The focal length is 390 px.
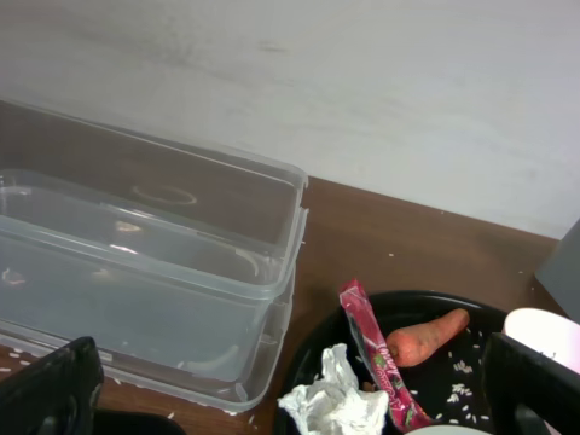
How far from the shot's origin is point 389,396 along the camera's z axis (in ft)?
0.906

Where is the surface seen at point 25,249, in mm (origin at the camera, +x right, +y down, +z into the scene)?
(-144, 18, 215)

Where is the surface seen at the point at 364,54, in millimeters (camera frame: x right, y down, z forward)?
(104, -227, 546)

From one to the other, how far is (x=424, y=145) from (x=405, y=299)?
0.306m

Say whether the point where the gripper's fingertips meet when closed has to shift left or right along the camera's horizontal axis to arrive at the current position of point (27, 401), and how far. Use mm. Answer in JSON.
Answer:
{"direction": "left", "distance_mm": 47}

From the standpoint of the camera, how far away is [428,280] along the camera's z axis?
1.518ft

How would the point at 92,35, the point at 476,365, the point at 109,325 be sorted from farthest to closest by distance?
the point at 92,35 → the point at 476,365 → the point at 109,325

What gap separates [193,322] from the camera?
23.0cm

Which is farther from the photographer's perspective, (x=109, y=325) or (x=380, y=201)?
(x=380, y=201)

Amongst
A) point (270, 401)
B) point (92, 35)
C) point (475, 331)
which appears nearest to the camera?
point (270, 401)

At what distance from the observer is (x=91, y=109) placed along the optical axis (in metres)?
0.592

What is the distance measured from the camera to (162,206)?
0.414m

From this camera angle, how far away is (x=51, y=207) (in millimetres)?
389

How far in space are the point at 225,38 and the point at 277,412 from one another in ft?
1.573

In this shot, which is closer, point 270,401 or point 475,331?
point 270,401

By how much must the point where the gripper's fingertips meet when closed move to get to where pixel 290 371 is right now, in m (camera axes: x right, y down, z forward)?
(0.000, 0.078, 0.188)

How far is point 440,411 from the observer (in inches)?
11.78

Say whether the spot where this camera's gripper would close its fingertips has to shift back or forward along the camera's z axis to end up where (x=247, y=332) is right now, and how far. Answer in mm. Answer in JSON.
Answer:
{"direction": "forward", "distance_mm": 140}

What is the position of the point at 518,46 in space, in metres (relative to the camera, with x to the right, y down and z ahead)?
(0.317, -0.237, 0.534)

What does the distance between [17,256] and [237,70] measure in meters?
0.420

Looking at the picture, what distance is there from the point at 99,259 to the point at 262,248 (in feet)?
0.712

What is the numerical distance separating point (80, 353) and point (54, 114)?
0.354 meters

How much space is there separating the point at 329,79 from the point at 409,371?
406mm

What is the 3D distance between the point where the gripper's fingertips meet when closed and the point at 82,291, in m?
0.181

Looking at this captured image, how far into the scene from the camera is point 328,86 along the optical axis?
56.7 cm

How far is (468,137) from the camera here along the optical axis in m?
0.597

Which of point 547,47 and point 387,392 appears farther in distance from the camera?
point 547,47
